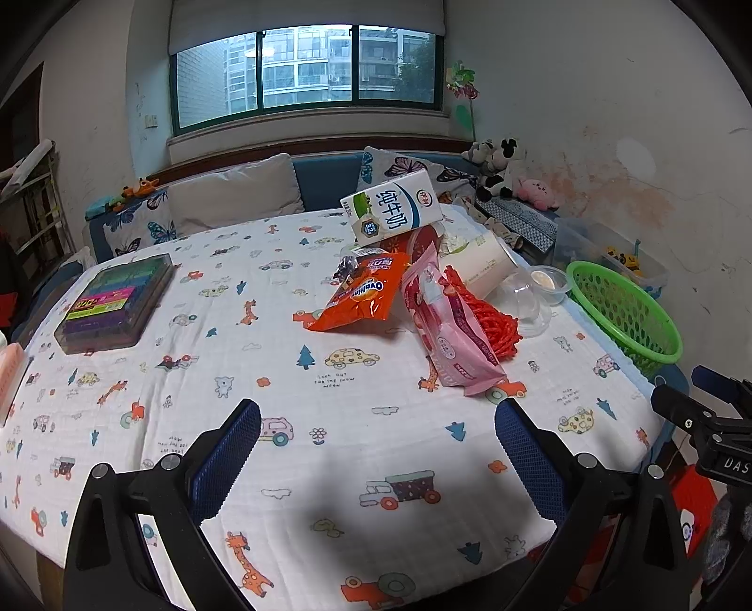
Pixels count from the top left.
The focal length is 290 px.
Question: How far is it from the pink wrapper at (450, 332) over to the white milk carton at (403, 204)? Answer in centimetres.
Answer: Around 17.2cm

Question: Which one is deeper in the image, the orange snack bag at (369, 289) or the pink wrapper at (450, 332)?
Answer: The orange snack bag

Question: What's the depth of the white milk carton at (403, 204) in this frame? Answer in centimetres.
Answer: Around 31.1cm

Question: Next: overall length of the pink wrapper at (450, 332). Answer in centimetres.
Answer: Around 12.4cm

